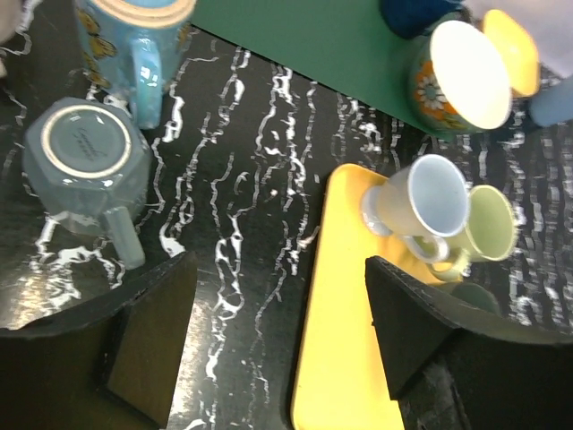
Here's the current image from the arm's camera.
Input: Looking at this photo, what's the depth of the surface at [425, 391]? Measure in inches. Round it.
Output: 3
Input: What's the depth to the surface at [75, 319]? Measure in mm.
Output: 76
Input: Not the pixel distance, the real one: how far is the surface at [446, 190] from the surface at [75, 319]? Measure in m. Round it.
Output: 0.38
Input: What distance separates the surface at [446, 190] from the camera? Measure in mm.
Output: 384
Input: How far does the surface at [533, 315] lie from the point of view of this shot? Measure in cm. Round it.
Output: 54
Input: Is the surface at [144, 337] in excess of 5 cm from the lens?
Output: yes
